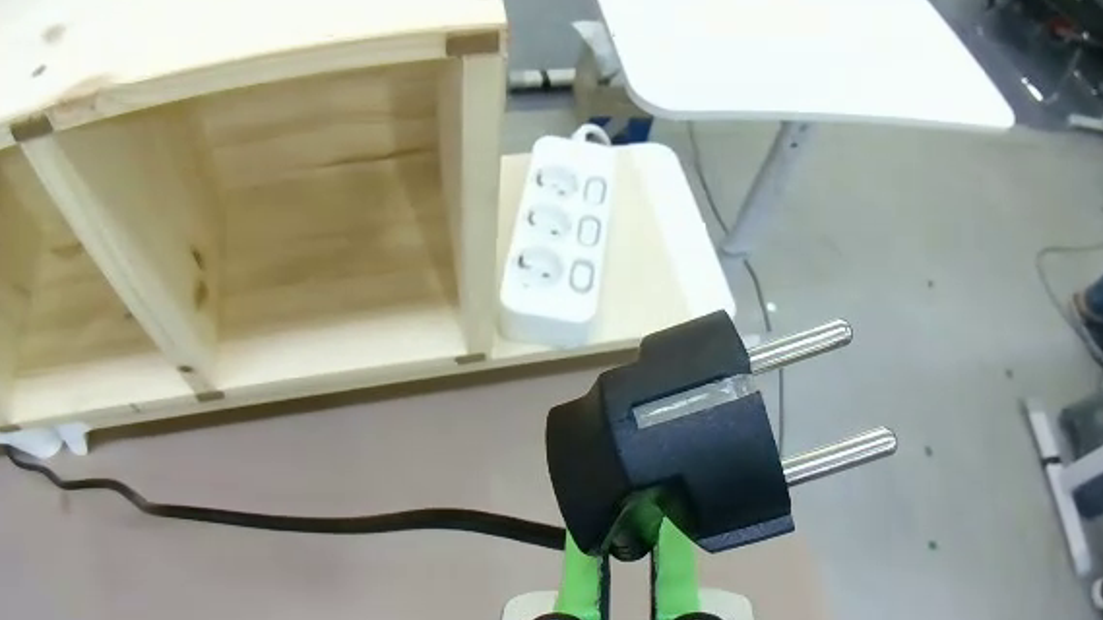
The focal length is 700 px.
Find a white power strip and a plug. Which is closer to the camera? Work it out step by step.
White power strip: at (555, 268), depth ≈ 50.0 cm
Plug: at (671, 438), depth ≈ 11.5 cm
Depths: 11.5 < 50.0
Closer: plug
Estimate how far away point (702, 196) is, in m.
1.854
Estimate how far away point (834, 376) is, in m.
1.672
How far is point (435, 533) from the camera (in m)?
0.486
